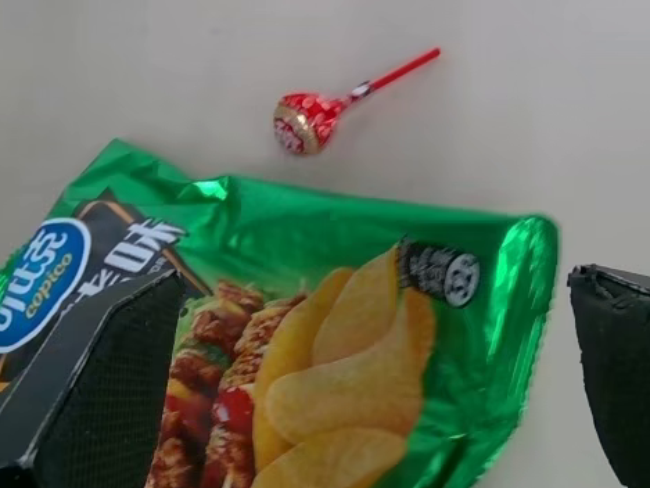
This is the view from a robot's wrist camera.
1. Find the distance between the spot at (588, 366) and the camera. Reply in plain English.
The spot at (588, 366) sits 9.3 cm from the camera.
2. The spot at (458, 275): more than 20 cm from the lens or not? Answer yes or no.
no
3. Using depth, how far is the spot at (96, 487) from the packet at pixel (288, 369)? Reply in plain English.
The packet at pixel (288, 369) lies at a distance from the spot at (96, 487) of about 9.3 cm.
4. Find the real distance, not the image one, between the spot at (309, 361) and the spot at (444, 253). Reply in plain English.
Measured in 3D, the distance from the spot at (309, 361) to the spot at (444, 253) is 4.9 cm.
